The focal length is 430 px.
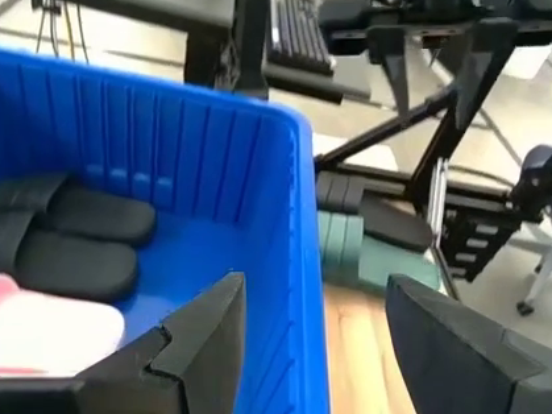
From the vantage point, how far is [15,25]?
8.375 feet

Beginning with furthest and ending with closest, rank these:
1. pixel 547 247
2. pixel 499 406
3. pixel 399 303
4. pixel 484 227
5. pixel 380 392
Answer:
pixel 547 247
pixel 484 227
pixel 380 392
pixel 399 303
pixel 499 406

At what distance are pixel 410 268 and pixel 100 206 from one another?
17.44 inches

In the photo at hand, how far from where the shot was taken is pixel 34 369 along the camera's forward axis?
15.65 inches

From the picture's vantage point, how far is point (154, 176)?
583 millimetres

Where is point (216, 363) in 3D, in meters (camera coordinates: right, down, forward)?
(-0.010, 0.028, 0.075)

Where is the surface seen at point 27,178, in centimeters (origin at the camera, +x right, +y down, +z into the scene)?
(-32.2, -3.6, 55.1)

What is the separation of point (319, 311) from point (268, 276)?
146mm

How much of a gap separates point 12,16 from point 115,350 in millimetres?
2943

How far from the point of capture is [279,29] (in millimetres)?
1016

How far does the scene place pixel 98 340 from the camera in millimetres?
432

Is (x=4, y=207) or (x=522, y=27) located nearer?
(x=522, y=27)

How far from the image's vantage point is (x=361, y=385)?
50.4 cm

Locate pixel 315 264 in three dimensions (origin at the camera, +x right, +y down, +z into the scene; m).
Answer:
(0.033, 0.048, 0.354)

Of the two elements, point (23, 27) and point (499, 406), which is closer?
point (499, 406)

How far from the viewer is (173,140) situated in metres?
0.550

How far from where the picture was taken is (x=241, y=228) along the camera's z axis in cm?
63.1

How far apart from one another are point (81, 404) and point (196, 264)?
21.58 inches

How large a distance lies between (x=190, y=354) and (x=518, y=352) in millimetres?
50

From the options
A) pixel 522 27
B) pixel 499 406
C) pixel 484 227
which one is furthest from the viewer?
pixel 484 227

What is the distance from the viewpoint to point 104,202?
57.0 centimetres

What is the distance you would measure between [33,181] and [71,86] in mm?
134

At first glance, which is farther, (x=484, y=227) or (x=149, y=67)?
(x=149, y=67)
